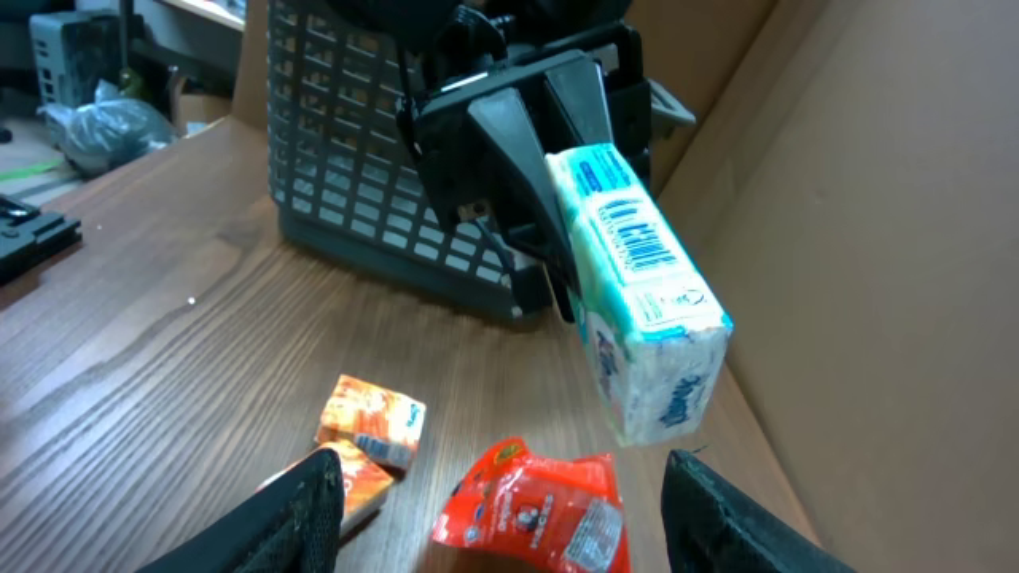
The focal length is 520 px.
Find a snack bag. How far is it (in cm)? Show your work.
Pixel: (532, 510)
Edges: (455, 490), (622, 520)
Span in pixels = √((622 - 455)² + (520 - 490)²) = 170 px
Real span ≈ 11.9 cm
Depth = focal length × real span / span in pixels = 520 × 11.9 / 170 = 36.4 cm
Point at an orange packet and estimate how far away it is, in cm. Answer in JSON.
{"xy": [366, 478], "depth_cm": 33.4}
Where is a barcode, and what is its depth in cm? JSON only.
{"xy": [628, 217], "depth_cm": 12.9}
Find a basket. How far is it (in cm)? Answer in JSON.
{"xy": [344, 185], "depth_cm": 52.8}
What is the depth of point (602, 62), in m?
0.21
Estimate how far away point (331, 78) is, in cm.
46.8
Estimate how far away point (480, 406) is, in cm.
47.1
